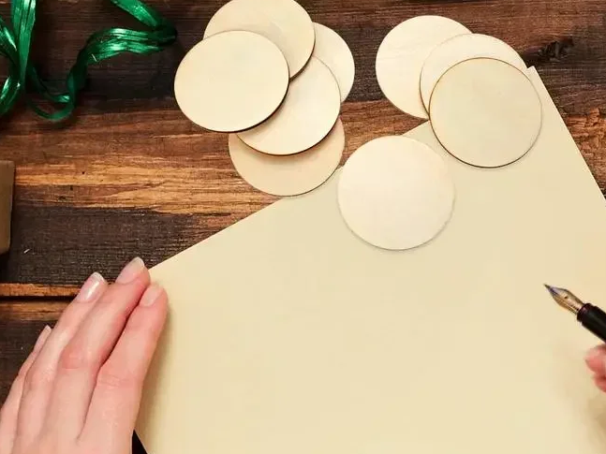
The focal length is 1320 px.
Query: The round wooden disc at (x=395, y=193) less wide than 10 centimetres?
Result: yes
Query: Estimate the distance between the camera and the round wooden disc at (x=395, y=193).
Result: 56.4 centimetres
